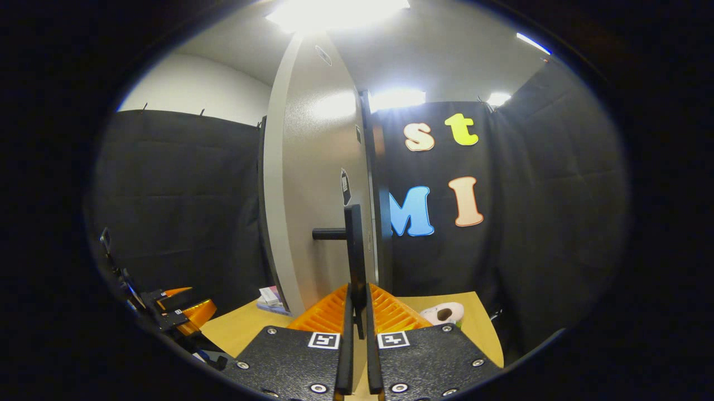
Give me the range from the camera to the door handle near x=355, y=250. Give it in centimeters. 11.9 cm.
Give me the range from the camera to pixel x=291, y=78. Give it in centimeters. 10.4 cm.
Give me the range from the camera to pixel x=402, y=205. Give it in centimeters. 97.4 cm.
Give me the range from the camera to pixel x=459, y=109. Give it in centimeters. 91.8 cm.
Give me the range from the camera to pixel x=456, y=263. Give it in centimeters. 83.3 cm.
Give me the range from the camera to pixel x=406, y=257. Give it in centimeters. 93.2 cm.
